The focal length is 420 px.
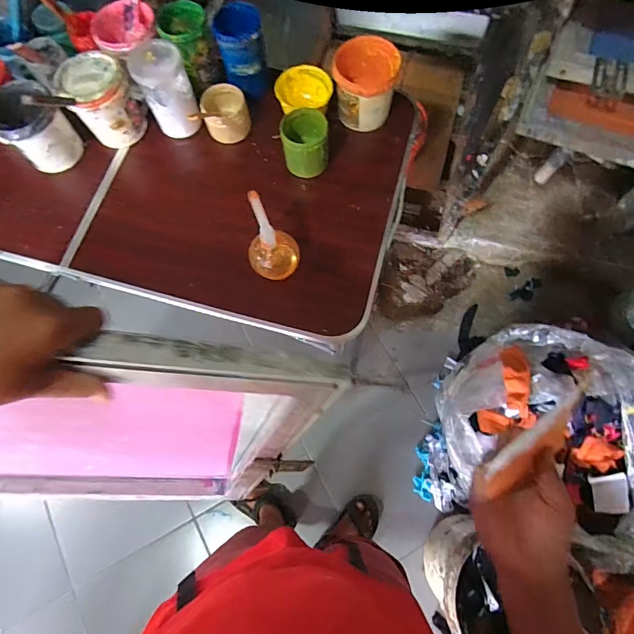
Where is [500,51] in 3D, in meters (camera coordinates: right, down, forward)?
(0.498, -0.724, 1.130)

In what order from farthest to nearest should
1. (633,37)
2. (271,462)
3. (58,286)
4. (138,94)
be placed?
(58,286) → (138,94) → (633,37) → (271,462)

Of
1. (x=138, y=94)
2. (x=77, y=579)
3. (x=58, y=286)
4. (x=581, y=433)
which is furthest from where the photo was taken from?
(x=58, y=286)

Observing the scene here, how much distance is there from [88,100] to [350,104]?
0.486 meters

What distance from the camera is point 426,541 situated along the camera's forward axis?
123.1cm

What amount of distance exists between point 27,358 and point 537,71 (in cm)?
91.4

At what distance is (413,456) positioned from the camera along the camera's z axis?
132.2 centimetres

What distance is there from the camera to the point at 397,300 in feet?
4.905

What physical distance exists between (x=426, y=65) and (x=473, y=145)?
60.6 centimetres

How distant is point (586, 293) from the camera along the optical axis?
139.4 centimetres

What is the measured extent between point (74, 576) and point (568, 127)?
67.64 inches

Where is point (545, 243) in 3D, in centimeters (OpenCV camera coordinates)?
(78.2, -25.0, 142.0)

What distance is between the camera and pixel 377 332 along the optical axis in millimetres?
1458

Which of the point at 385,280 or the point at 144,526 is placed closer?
the point at 144,526

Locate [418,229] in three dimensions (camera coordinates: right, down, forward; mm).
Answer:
(355, -305, 1452)

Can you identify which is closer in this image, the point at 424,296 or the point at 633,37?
the point at 633,37

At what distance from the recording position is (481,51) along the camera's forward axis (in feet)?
4.975

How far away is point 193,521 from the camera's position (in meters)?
1.293

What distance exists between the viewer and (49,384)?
0.888ft

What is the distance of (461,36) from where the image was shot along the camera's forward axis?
60.54 inches

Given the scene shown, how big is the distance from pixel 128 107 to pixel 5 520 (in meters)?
1.358

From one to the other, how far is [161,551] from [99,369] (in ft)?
4.101
